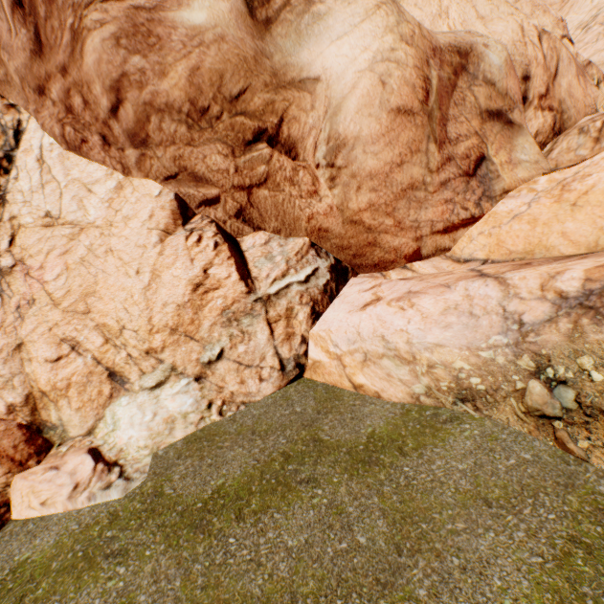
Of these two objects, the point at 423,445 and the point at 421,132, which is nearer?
the point at 423,445

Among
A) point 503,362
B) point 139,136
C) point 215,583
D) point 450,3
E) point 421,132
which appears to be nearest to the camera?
point 215,583

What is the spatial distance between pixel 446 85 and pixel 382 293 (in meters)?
6.43

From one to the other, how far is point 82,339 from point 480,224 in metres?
11.6

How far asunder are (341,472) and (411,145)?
26.6 ft

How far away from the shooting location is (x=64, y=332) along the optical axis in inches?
304

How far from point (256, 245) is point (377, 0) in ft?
23.4

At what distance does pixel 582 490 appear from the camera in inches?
172

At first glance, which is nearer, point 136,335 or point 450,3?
point 136,335

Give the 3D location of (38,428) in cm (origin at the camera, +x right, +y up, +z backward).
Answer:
(-592, -284, -692)

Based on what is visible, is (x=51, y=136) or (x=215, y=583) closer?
(x=215, y=583)

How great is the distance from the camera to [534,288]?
550 cm

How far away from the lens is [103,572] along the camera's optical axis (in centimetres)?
435

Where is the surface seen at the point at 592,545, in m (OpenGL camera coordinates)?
(3.56, -2.98, -3.77)

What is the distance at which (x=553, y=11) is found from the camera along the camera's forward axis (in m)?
13.4

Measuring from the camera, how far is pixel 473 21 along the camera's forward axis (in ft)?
37.6

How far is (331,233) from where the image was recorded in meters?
9.48

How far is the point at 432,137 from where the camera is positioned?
27.0 ft

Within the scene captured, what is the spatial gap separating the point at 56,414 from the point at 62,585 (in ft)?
13.1

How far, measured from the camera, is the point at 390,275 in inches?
399

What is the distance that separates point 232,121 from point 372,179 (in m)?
4.16

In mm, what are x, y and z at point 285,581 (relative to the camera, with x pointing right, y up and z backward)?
(-210, -3615, -3985)

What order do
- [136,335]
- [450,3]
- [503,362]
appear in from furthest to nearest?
[450,3], [136,335], [503,362]
